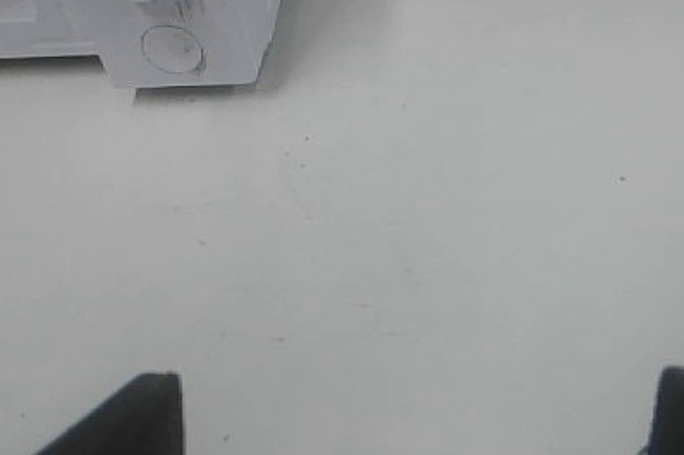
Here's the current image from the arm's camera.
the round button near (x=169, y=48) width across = 0.035m.
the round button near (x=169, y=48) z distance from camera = 0.516m.
